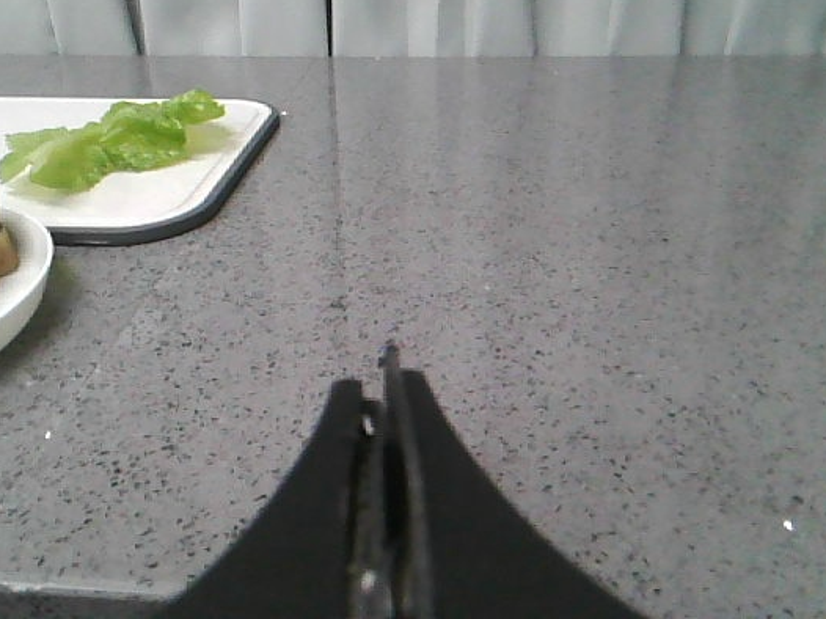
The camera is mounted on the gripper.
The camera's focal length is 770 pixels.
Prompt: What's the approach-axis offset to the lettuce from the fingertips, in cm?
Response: About 36.5 cm.

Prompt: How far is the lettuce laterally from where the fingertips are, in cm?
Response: 14.5 cm left.

